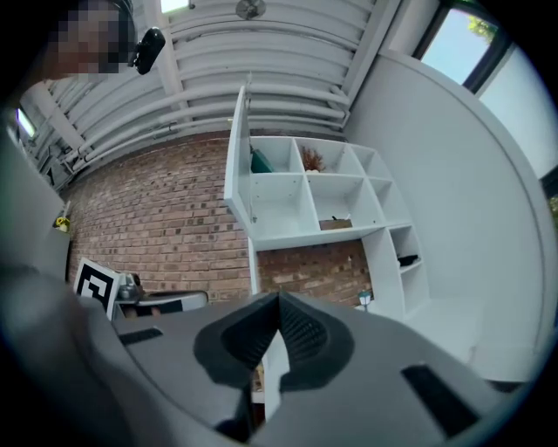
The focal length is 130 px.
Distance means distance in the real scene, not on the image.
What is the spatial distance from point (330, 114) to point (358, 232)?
50.09 inches

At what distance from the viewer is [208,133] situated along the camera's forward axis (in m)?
1.129

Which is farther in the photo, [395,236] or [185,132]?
[185,132]

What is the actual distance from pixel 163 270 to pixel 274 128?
5.402ft

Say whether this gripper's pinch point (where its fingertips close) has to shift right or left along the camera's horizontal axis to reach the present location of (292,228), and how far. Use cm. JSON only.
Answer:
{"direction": "right", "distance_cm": 8.7}

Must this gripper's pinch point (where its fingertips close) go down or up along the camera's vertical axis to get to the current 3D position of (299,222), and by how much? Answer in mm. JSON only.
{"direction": "up", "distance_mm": 67}

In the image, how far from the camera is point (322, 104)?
49.73 inches

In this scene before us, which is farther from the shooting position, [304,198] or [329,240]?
[329,240]

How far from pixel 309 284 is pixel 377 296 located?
1.447 ft

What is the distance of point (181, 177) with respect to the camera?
902mm

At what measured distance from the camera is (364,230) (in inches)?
23.84

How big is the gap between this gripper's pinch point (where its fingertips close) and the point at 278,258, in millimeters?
691

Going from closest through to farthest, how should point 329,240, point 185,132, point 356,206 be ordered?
point 329,240 < point 356,206 < point 185,132

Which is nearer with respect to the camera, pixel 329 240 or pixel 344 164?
pixel 329 240

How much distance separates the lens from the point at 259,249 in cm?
70.0

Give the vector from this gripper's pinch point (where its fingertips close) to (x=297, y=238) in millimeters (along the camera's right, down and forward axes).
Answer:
(89, 9, 465)

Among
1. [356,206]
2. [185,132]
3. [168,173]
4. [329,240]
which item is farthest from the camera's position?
[185,132]

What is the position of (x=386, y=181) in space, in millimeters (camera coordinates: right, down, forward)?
(750, -303, 744)

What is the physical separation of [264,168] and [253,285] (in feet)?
1.984

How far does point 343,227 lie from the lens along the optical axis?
25.81 inches

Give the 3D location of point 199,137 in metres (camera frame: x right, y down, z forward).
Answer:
(-0.825, -0.901, 1.093)

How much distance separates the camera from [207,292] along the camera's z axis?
660 millimetres

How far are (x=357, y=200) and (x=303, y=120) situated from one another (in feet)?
3.437

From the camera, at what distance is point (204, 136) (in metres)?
1.104

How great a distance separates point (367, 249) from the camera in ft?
2.430

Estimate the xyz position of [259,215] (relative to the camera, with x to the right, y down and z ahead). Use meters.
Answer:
(-0.119, -0.057, 0.786)

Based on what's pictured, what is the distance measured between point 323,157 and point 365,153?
1.195 ft
